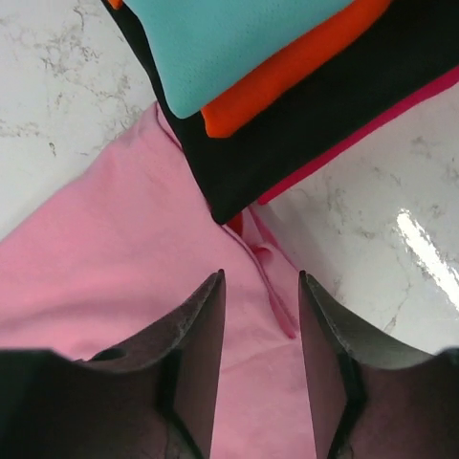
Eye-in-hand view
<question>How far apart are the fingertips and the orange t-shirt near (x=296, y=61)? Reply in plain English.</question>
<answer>Estimated at 3.3 inches.</answer>
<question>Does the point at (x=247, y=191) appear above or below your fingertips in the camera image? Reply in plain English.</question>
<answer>In the camera image, the point at (x=247, y=191) is above the fingertips.</answer>
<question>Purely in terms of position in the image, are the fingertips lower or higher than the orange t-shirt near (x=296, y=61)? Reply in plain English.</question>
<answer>The fingertips are lower in the image.</answer>
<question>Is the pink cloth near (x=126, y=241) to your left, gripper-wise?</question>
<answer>yes</answer>
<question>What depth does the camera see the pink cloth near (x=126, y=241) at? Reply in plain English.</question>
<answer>Its depth is about 8.8 inches.</answer>
